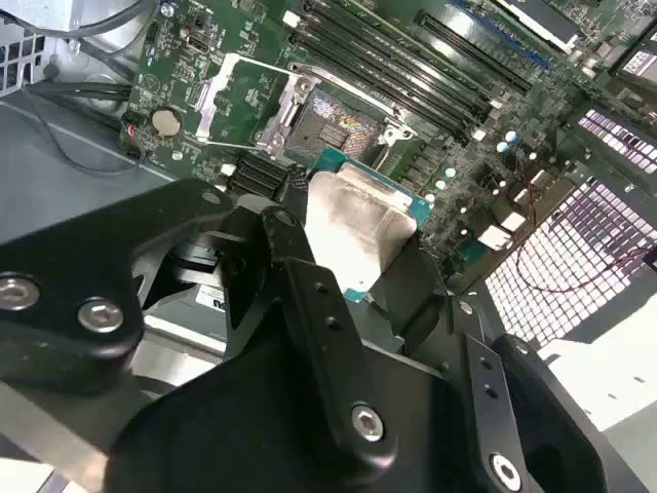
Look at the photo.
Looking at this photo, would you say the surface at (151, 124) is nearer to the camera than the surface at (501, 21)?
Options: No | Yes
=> No
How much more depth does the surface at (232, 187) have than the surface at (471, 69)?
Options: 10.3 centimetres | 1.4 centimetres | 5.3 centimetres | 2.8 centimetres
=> 5.3 centimetres
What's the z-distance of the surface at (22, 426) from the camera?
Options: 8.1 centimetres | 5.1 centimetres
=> 5.1 centimetres
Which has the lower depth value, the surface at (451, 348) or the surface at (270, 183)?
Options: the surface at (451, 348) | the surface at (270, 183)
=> the surface at (451, 348)
